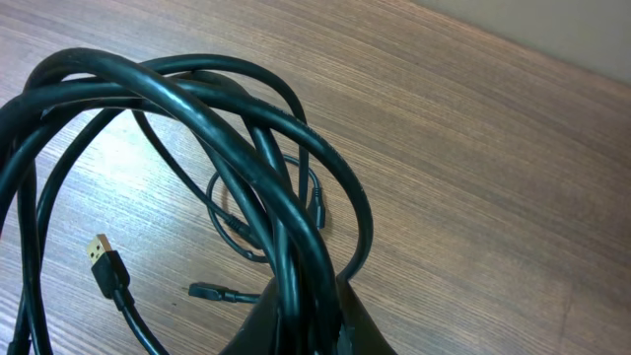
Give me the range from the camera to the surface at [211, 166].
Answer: Approximately 33.8 cm
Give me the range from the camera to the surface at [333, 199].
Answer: Approximately 33.7 cm
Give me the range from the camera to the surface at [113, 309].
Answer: Approximately 28.7 cm
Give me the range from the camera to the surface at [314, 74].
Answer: Approximately 38.4 cm
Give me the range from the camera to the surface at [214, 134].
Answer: Approximately 6.3 cm
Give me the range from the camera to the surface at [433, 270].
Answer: Approximately 32.3 cm
